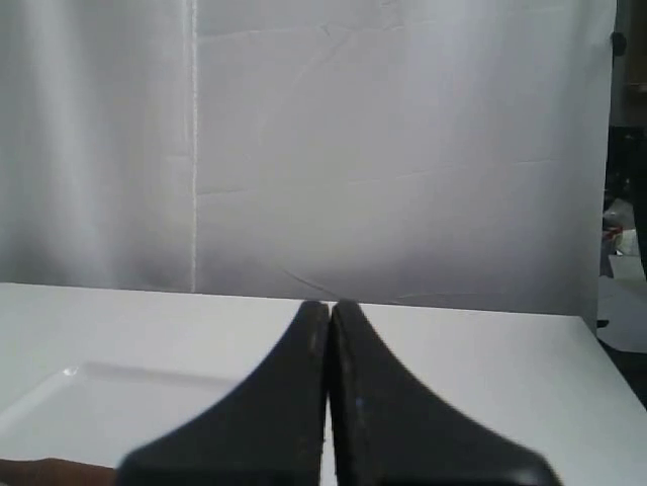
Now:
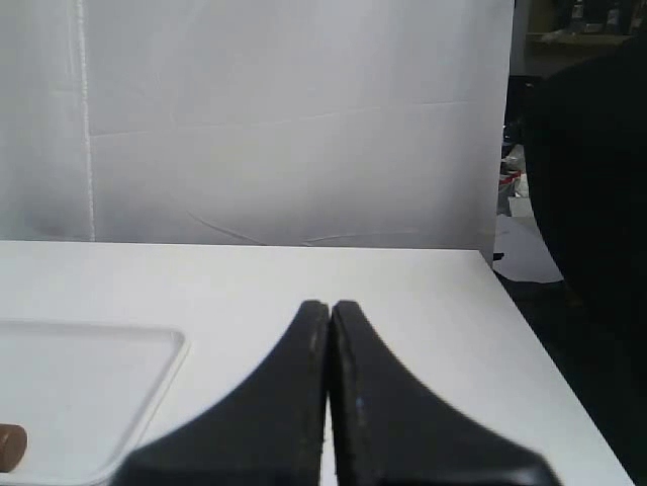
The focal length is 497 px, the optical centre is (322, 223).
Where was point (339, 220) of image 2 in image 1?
[427, 278]
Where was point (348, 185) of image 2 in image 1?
[437, 244]
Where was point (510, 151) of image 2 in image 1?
[609, 205]
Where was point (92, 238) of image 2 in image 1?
[192, 290]
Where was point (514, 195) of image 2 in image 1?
[615, 253]
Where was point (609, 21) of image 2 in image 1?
out of view
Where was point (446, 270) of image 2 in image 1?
[545, 337]
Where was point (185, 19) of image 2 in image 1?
[285, 91]
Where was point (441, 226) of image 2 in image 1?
[537, 288]
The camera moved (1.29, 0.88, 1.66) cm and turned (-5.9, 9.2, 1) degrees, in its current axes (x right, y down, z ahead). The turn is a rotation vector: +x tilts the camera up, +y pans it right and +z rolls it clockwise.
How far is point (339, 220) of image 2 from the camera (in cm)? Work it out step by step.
Same point in image 1: (427, 278)
Lens distortion: small
With the camera's turn undone = (427, 278) rotated by (5.9, -9.2, -1) degrees = (346, 225)
Disparity in x = 346 − 339 = 7 px, too small to triangulate
Depth by eye ≈ 82.8 cm
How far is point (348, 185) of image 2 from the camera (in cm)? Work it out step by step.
Same point in image 1: (437, 244)
Lens distortion: small
With the camera's turn undone = (437, 244) rotated by (5.9, -9.2, -1) degrees = (355, 191)
Disparity in x = 355 − 348 = 7 px, too small to triangulate
Depth by eye ≈ 81.0 cm
